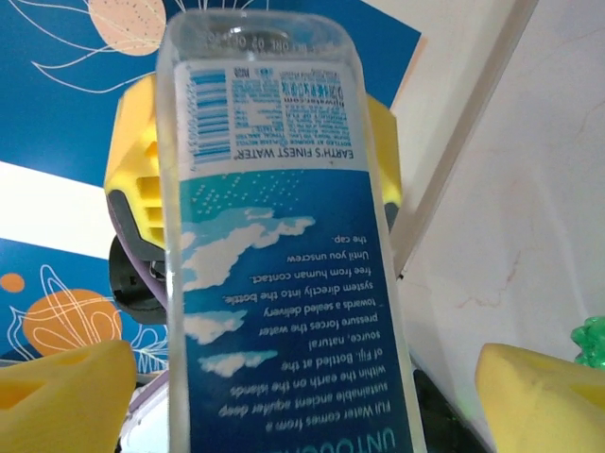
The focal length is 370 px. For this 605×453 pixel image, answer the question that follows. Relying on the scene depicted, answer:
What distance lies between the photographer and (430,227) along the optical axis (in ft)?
2.23

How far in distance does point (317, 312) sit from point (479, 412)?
1.751 ft

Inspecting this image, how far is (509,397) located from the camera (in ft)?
0.27

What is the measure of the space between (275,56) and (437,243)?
62.0 cm

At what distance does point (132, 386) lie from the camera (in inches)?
3.75

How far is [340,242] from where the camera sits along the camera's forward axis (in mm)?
79

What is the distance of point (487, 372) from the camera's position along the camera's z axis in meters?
0.09

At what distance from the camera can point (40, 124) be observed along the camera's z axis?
0.54 meters

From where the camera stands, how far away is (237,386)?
0.218 feet

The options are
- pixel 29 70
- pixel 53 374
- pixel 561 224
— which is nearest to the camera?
pixel 53 374

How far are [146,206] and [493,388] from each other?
0.364 feet

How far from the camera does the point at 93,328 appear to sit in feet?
2.20

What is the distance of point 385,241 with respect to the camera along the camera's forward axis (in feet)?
0.27

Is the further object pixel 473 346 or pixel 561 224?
pixel 473 346

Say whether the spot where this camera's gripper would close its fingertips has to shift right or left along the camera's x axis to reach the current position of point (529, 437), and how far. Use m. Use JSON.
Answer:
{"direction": "right", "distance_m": 0.045}

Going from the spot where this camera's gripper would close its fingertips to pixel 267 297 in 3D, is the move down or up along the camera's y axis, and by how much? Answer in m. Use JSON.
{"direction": "up", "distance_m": 0.020}

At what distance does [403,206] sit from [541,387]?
69.3 cm

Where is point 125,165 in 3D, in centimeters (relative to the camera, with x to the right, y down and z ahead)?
(-5.1, -1.8, 10.8)

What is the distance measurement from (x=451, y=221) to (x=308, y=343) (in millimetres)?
618

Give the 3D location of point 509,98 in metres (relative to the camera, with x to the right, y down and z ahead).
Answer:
(0.331, -0.202, 0.581)

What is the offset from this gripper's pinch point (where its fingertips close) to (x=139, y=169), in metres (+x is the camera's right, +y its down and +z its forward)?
(-0.049, -0.050, 0.015)

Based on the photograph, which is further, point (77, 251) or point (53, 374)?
point (77, 251)

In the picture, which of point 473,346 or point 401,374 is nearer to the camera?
point 401,374

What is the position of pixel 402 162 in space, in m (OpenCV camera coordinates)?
(0.193, -0.121, 0.705)

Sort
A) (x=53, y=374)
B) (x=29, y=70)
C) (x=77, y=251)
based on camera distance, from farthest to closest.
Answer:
(x=77, y=251) > (x=29, y=70) > (x=53, y=374)

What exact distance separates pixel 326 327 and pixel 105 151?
0.60 m

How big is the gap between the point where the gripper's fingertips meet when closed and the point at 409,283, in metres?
0.64
